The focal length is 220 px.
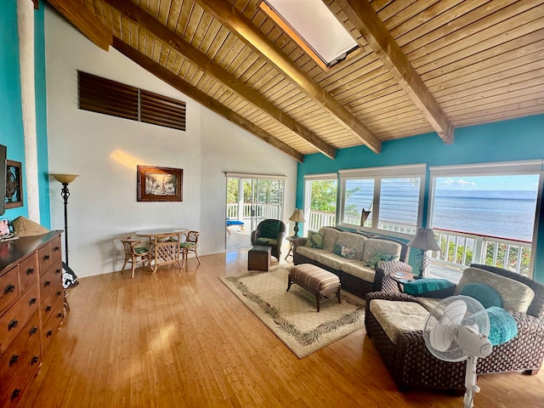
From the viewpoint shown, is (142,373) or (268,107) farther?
(268,107)

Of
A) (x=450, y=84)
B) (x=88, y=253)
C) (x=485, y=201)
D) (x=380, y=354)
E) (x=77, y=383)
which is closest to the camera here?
(x=77, y=383)

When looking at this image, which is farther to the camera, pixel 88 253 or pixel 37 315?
pixel 88 253

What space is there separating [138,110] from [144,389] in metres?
4.37

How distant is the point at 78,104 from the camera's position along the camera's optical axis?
3730 millimetres

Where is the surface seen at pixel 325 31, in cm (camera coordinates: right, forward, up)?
(62, 255, 197)

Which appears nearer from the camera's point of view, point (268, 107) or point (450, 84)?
point (450, 84)

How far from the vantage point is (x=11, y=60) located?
2.30 metres

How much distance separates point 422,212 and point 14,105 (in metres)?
5.68

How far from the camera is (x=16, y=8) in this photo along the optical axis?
2459 millimetres

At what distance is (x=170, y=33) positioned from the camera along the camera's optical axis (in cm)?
322

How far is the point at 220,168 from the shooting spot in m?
5.32

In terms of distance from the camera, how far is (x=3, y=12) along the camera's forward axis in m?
2.15

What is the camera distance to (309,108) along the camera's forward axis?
4.10m

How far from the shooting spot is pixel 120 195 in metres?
4.18

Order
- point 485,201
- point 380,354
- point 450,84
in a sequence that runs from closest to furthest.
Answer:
point 380,354 → point 450,84 → point 485,201

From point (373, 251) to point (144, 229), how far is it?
425 centimetres

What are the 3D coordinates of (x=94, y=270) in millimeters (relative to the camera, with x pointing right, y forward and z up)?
(-3183, 4023, -1198)

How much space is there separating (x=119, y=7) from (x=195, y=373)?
14.2 ft

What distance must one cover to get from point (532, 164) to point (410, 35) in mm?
2223

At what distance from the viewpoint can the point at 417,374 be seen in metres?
1.78

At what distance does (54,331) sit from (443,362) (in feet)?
11.8

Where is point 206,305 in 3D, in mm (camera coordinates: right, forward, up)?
(-899, 3059, -1387)
